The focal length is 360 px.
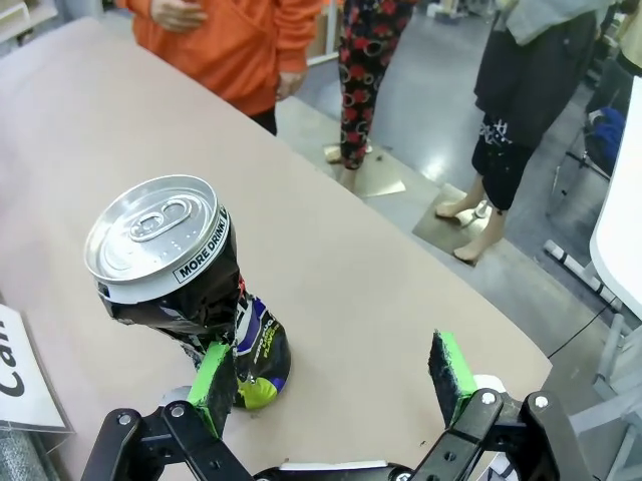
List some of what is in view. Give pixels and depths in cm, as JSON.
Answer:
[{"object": "dark can", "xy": [190, 292], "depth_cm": 10.6}]

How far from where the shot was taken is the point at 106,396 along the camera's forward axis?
198mm

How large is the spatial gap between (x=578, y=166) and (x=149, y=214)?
6.511 feet

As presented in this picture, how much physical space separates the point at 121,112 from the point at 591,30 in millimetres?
1087

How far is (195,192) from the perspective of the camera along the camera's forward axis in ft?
0.386

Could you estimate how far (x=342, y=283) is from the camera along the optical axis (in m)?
0.262

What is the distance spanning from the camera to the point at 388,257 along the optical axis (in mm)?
278

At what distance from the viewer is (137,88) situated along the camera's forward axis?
426 mm

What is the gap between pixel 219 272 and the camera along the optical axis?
0.113 m

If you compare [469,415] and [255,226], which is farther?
[255,226]

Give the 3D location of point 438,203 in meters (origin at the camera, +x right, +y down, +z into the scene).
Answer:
(0.539, -0.213, 1.607)

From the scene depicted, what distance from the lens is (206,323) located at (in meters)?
0.122

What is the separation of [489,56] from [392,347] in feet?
3.525

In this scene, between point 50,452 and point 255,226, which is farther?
point 255,226

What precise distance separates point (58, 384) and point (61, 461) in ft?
0.185

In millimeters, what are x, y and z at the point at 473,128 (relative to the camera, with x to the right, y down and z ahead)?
(936, -747, 2021)

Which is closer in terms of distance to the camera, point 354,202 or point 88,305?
point 88,305

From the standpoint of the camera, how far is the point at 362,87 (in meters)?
1.239
